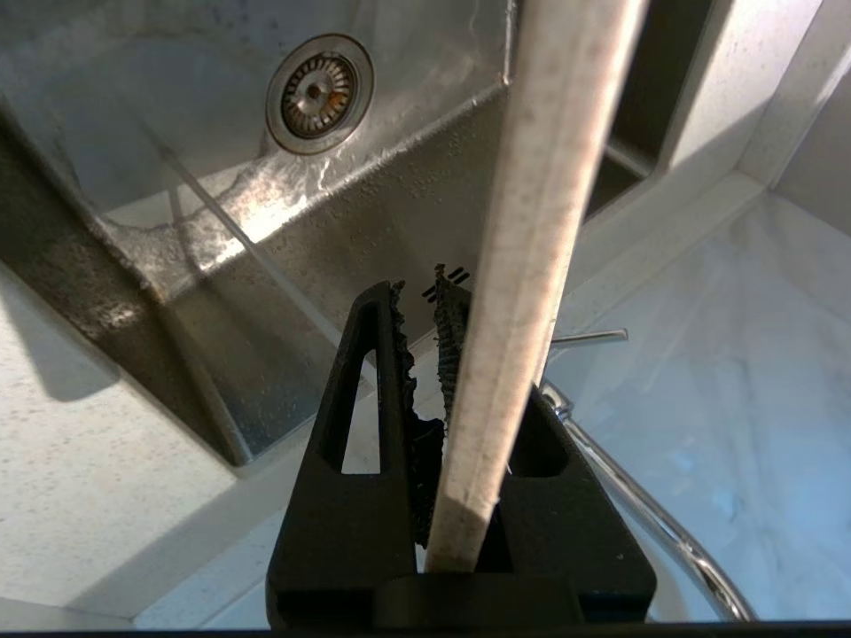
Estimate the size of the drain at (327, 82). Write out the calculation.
Real span ≈ 11.8 cm
Opposite edges: (284, 147), (355, 41)
Apparent span = √((355 - 284)² + (147 - 41)²) = 128 px
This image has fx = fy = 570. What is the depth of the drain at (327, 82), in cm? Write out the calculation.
Distance = focal length · real span / apparent span = 570 · 11.8 / 128 = 52.5 cm
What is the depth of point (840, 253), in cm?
61.2
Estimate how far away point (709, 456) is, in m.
0.53
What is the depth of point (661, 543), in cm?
50.0
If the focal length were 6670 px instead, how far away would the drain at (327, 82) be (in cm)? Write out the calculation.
Distance = focal length · real span / apparent span = 6670 · 11.8 / 128 = 614.9 cm
